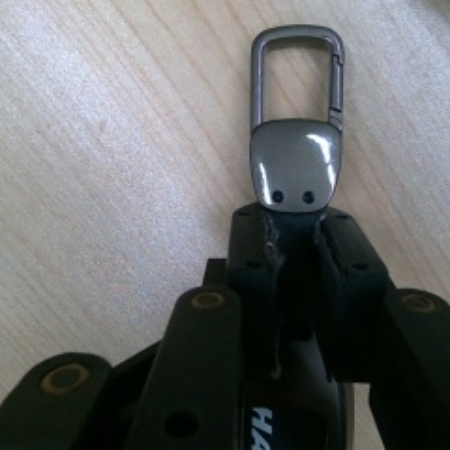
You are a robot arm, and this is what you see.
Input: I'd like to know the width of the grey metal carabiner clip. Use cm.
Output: 2.2
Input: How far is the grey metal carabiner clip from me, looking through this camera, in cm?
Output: 9.2
